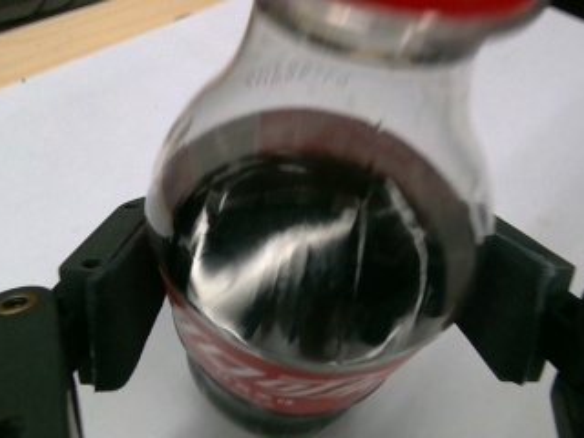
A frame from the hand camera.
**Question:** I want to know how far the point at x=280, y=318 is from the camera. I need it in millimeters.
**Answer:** In camera coordinates, the point at x=280, y=318 has a depth of 65 millimeters.

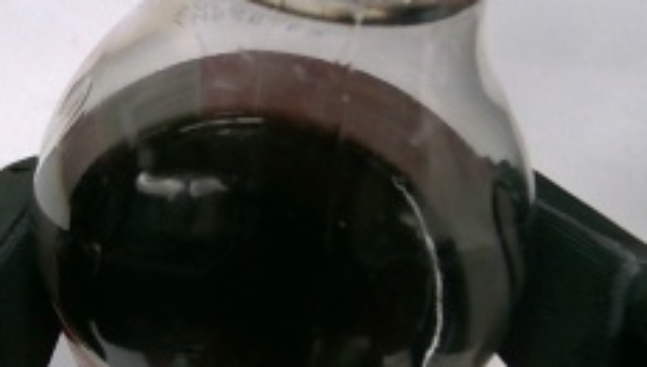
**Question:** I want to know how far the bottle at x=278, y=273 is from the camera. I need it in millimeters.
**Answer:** In camera coordinates, the bottle at x=278, y=273 has a depth of 67 millimeters.

